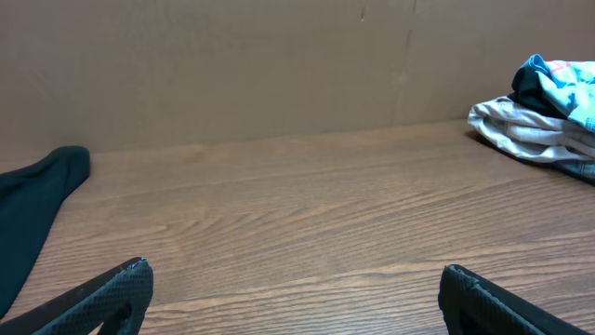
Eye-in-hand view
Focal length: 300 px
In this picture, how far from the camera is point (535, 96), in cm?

50.7 cm

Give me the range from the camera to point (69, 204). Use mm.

429 mm

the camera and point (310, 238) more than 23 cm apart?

Yes

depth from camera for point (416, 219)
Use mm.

389 mm

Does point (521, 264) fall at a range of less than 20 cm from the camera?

No

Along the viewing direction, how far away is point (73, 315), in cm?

6.4 cm

